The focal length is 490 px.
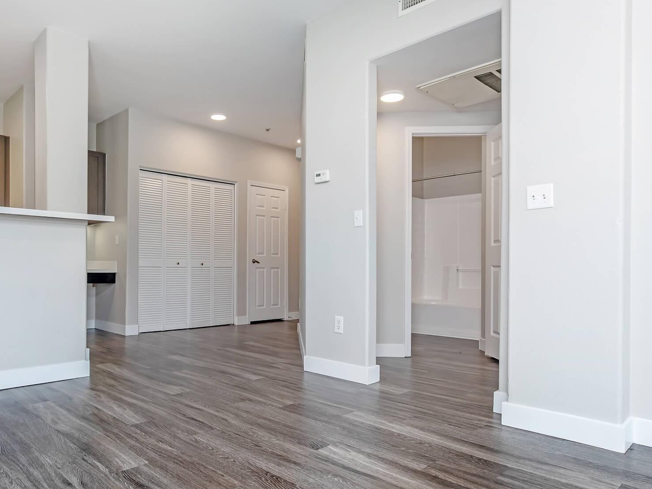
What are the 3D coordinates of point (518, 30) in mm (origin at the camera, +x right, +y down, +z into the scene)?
(887, -998, 2509)

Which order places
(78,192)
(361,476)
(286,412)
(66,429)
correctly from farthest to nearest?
1. (78,192)
2. (286,412)
3. (66,429)
4. (361,476)

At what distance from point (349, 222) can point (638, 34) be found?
5.64 ft

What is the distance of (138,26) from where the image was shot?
11.7 ft

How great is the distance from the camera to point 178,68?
4.32 metres

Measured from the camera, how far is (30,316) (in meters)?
2.95

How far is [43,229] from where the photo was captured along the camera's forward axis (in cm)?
304

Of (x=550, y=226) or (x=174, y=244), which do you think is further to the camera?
(x=174, y=244)

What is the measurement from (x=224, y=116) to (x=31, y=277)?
327 cm

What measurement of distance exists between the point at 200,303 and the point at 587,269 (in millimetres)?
4615

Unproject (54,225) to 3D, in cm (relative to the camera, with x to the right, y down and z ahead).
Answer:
(-180, -12, 310)

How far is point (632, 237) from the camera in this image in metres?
2.26

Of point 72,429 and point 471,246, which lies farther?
point 471,246

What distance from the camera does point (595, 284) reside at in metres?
2.23

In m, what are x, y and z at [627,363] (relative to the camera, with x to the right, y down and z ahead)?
(1.27, 0.52, 2.23)

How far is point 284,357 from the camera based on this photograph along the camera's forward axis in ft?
13.4

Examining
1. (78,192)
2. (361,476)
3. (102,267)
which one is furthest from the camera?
(102,267)

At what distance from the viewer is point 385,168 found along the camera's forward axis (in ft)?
15.3

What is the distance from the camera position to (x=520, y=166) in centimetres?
248

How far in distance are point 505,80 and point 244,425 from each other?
2098mm

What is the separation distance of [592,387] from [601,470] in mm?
398

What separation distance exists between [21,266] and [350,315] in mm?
2131

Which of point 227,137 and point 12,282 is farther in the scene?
point 227,137
